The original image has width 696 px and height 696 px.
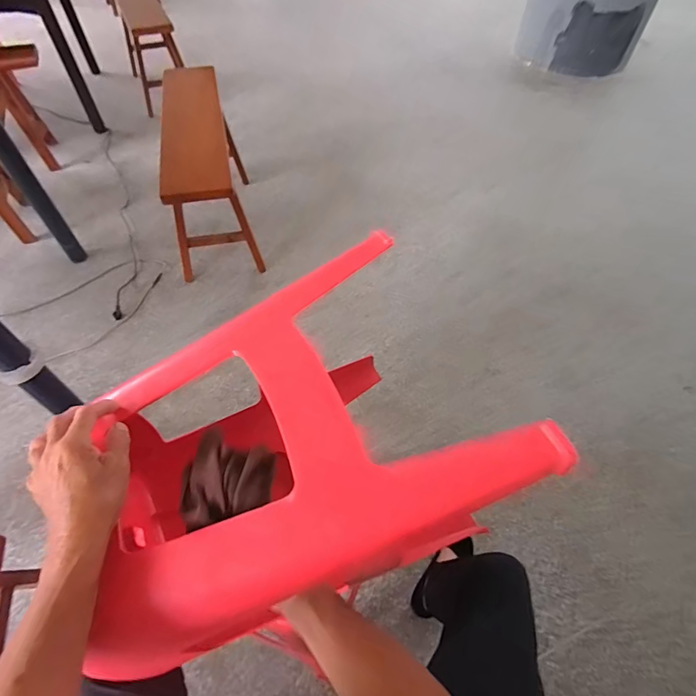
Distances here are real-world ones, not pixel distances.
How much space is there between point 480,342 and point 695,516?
0.815 meters

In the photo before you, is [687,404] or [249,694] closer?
[249,694]

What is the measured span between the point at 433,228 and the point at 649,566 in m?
1.544

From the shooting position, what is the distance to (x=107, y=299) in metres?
1.639

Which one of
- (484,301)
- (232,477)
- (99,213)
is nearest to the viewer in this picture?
(232,477)

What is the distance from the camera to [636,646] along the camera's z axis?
1.002 meters

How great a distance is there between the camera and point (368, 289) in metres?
1.705

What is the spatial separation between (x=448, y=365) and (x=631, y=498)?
0.686 m

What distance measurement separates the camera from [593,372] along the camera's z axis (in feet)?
4.769

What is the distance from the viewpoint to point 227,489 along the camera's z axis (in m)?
0.397

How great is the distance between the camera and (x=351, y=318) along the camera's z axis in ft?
5.263

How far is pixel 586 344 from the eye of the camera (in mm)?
1543

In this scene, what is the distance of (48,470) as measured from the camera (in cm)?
36.4

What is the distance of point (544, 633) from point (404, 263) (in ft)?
4.578

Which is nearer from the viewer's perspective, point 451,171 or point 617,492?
point 617,492

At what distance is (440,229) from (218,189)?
1133mm

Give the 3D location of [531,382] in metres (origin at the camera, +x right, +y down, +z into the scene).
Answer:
(0.644, 0.123, 1.424)

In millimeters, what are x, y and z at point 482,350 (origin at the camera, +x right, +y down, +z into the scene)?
(519, 11, 1559)

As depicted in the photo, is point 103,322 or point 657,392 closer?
point 657,392

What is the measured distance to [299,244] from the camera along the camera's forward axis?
1890 millimetres

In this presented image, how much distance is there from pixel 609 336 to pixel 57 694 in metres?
1.809

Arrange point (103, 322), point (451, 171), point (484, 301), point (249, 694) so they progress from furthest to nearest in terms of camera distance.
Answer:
point (451, 171)
point (484, 301)
point (103, 322)
point (249, 694)

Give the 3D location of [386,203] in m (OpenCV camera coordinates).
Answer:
(0.202, -0.755, 2.120)
